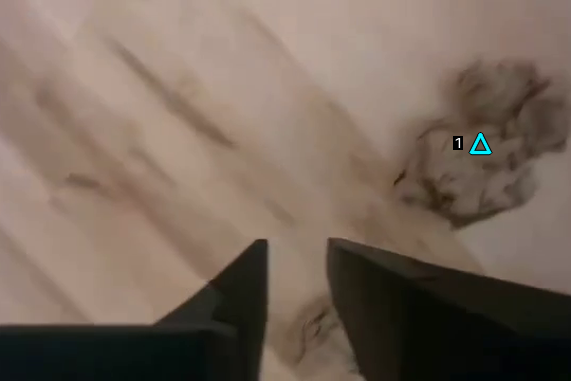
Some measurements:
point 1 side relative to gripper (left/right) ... Right.
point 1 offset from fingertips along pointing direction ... 9 cm.
